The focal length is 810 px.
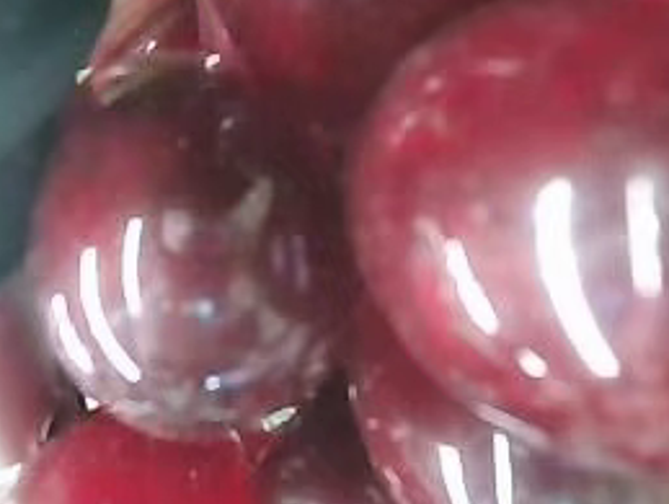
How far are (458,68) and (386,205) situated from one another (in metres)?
0.010

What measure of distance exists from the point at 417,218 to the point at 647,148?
0.014 metres

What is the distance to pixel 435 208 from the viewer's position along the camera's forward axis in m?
0.056

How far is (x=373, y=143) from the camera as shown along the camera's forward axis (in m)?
0.061

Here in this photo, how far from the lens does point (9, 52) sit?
2.18 inches

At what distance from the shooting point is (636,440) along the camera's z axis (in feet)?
0.181

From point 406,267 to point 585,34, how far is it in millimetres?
19

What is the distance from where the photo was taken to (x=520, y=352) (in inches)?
2.17

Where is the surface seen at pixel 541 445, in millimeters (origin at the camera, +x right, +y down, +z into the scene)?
(14, 13, 60)

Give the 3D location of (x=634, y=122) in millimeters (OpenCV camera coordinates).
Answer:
(17, -7, 50)

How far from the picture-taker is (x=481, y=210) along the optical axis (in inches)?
2.14

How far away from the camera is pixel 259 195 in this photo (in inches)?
2.46

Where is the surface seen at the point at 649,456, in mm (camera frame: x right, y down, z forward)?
(19, 13, 56)

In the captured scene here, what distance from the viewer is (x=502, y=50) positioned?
5.6 cm

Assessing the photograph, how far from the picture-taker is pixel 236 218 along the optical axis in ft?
0.201
